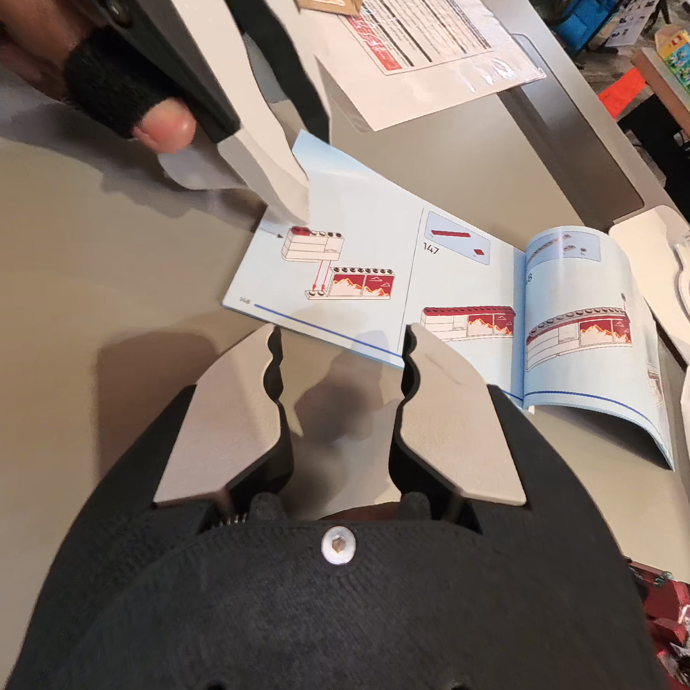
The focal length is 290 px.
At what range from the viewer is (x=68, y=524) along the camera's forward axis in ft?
0.354

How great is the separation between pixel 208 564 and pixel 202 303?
12.5 cm

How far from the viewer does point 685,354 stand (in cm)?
25.6

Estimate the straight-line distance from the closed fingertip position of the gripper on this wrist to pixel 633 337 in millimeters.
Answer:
178

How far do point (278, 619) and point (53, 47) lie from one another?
0.559 ft

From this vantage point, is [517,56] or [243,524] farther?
[517,56]

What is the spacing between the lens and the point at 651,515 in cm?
19.6

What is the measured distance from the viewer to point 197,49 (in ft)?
0.291

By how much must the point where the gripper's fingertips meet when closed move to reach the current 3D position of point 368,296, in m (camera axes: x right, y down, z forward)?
(0.015, -0.021, 0.029)

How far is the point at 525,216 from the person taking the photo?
0.251 meters

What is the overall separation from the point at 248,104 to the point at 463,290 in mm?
157

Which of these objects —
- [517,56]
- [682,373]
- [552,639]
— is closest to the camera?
[552,639]

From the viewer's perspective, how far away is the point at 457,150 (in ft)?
0.813

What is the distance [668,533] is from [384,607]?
277 mm

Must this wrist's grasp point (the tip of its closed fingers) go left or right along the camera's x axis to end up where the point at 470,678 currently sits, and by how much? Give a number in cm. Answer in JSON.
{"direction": "right", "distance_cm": 1.7}

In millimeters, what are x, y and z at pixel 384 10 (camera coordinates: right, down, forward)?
(38, -318, 276)

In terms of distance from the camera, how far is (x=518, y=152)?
0.909 ft

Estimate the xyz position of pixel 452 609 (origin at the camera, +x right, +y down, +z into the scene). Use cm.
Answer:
(1.6, 3.9, 4.3)

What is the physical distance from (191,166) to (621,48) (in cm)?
515.9

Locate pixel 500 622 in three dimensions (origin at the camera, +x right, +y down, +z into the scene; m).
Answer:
(0.022, 0.040, 0.041)

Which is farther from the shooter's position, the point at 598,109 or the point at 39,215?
the point at 598,109

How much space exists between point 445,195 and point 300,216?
0.140 m

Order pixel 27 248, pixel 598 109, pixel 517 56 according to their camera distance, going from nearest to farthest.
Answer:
pixel 27 248, pixel 517 56, pixel 598 109

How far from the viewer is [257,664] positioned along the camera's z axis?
0.125ft

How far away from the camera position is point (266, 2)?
119mm

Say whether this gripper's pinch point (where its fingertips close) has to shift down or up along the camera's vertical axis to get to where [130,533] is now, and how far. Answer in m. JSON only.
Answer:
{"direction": "down", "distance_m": 0.044}

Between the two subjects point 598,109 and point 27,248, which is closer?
point 27,248
